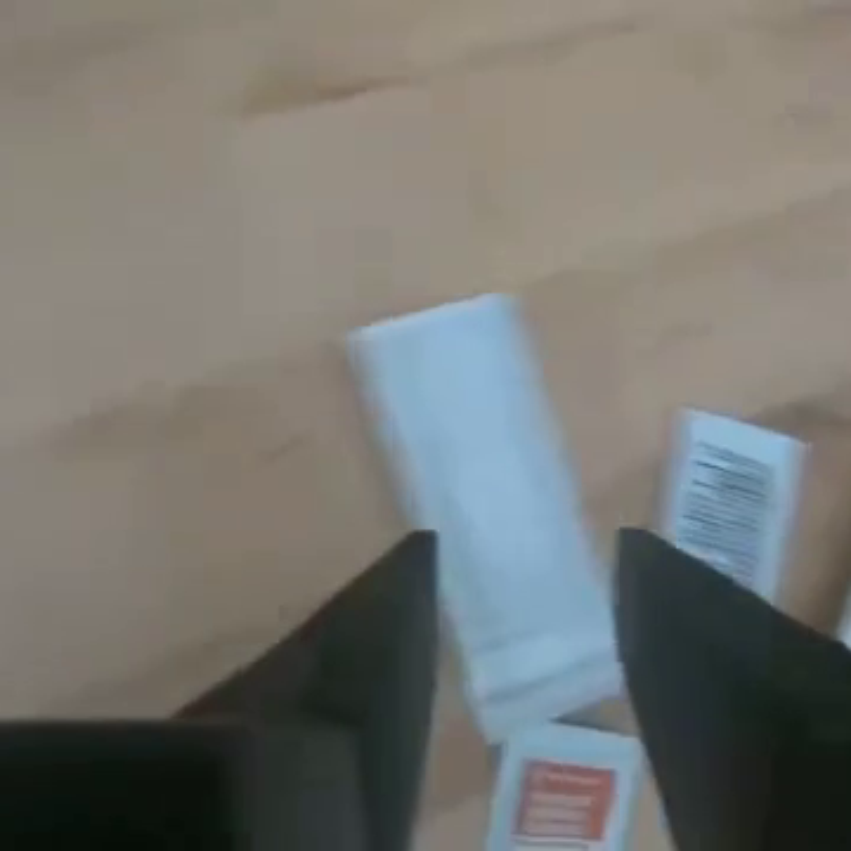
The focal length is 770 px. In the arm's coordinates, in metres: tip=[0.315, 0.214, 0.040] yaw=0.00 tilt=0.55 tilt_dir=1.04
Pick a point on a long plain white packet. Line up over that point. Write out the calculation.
Long plain white packet: at (481, 507)
Where the gripper would land: (445, 546)
Error right in the picture ≈ 0.007 m
Error up in the picture ≈ 0.008 m
Picture right, in the arm's axes = (cos(yaw), sin(yaw)) = (cos(0.00), sin(0.00)) = (1.000, 0.000)
Picture up, in the arm's axes = (-sin(yaw), cos(yaw)) = (0.000, 1.000)
Move = error right × picture right + error up × picture up = 0.007 × (1.000, 0.000) + 0.008 × (0.000, 1.000) = (0.007, 0.008) m
Goal = tip + move = (0.315, 0.214) + (0.007, 0.008) = (0.322, 0.222) m
Length of the move = √(0.007² + 0.008²) = 0.011 m
Lined up before the move (within 0.02 m)? 0.011 < 0.02, so yes
